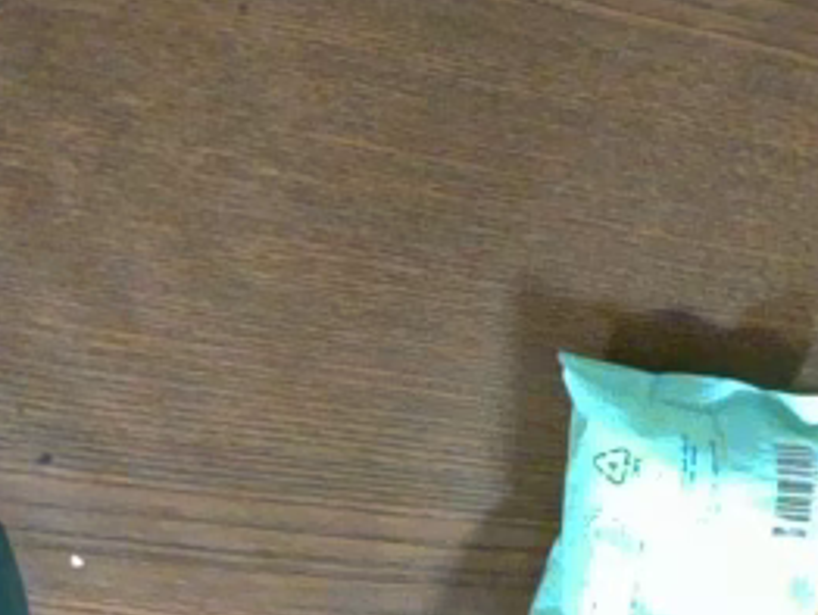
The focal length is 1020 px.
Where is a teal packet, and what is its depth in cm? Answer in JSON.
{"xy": [710, 460], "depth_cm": 24.7}
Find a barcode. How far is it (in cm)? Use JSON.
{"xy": [794, 460], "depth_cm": 25.3}
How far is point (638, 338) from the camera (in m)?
0.277
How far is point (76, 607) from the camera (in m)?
0.267
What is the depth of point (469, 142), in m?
0.267
